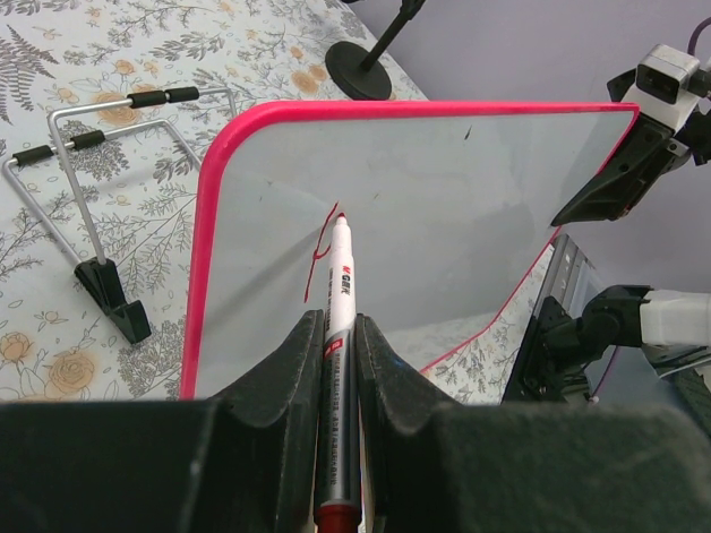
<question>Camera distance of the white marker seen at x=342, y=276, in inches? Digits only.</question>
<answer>6.1</answer>
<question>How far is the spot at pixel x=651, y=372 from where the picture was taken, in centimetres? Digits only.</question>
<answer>82.5</answer>
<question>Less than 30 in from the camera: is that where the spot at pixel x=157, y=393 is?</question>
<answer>Yes</answer>
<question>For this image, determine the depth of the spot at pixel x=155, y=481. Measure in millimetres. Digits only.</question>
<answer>30</answer>
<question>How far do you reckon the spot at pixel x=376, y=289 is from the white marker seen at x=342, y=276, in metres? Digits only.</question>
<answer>0.125</answer>
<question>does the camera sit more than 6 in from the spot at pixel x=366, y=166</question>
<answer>Yes</answer>
